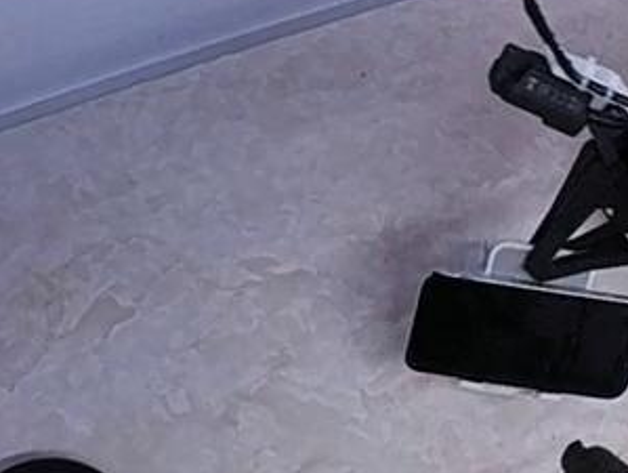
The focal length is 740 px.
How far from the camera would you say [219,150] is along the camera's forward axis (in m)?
0.571

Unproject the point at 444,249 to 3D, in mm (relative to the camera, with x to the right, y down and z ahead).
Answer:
(95, 10, 537)

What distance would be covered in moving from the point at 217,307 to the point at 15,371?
14.2 centimetres

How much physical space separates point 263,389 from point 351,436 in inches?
2.49

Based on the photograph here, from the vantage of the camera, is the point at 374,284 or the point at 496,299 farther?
the point at 374,284

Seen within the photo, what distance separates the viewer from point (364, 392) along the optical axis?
0.473m

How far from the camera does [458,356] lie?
437 millimetres

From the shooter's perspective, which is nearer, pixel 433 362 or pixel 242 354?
pixel 433 362

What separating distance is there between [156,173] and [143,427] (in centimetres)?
19.9

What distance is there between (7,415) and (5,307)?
79mm

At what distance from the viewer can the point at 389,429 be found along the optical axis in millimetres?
460

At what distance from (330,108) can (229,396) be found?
258 millimetres

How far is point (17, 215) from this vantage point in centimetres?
52.0

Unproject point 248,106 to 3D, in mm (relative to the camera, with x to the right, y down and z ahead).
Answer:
(-53, -106, 598)

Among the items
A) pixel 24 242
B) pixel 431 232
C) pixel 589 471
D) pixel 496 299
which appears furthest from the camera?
pixel 431 232

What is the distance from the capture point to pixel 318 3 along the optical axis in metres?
0.683

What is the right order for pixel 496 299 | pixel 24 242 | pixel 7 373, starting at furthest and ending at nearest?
pixel 24 242, pixel 7 373, pixel 496 299

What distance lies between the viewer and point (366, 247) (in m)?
0.534

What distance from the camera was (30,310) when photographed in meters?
0.481

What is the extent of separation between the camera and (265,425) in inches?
17.93

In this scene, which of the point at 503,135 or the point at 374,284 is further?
the point at 503,135

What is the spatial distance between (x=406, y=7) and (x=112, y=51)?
280 millimetres

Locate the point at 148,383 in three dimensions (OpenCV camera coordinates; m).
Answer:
(-0.104, 0.096, 0.463)
